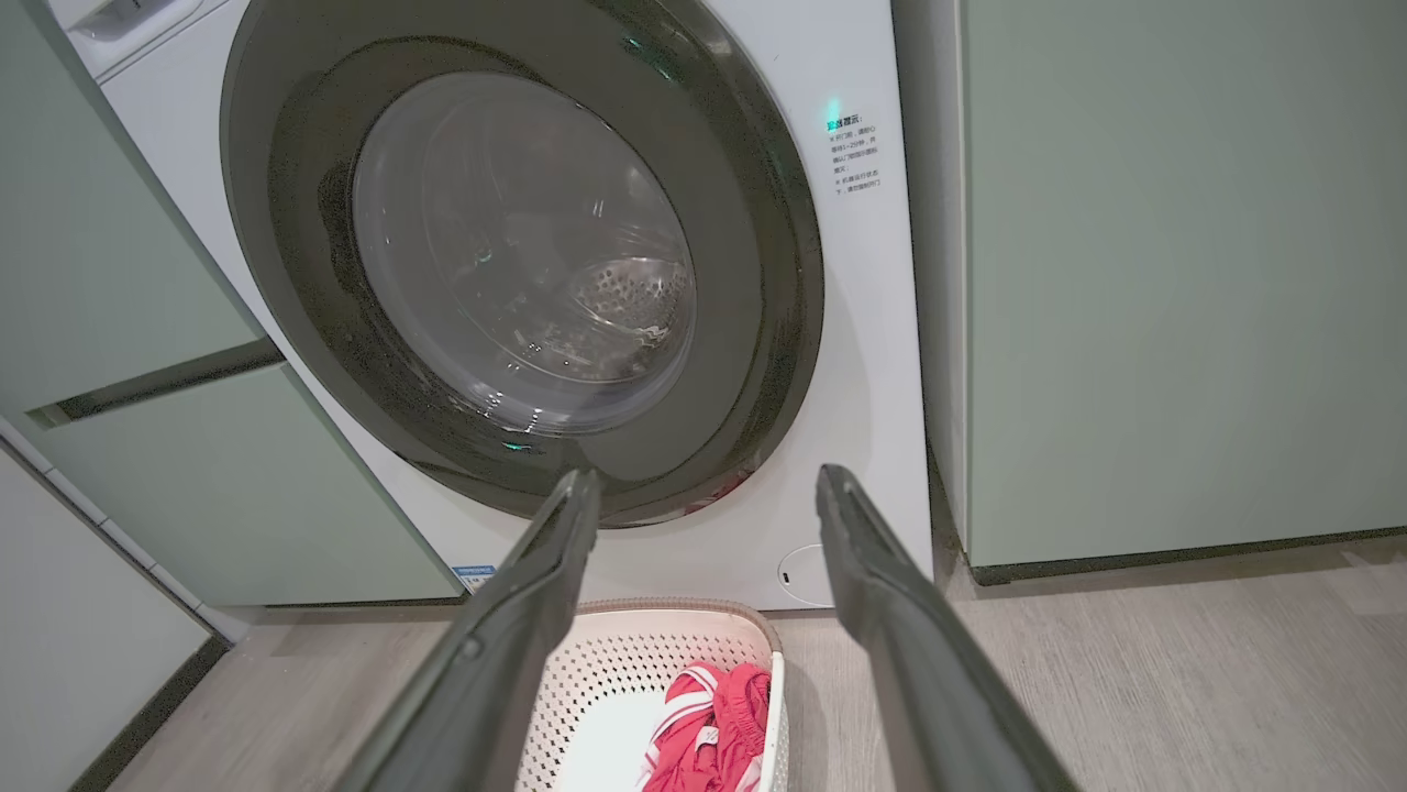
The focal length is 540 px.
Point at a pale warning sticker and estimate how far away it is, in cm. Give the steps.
Location: (852, 133)
Opposite edges: (851, 115), (857, 192)
Size in pixels = √((857 - 851)² + (192 - 115)²) = 77 px
Actual size ≈ 4.8 cm
Distance = focal length · actual size / size in pixels = 540 · 4.8 / 77 = 33.7 cm
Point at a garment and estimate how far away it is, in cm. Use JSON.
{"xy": [710, 735], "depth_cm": 49.4}
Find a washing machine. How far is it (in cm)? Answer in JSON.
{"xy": [544, 205], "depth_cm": 43.4}
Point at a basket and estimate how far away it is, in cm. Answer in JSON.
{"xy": [632, 641], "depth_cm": 59.0}
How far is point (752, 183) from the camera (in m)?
0.336
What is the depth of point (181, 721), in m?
0.831
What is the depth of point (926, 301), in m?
0.457
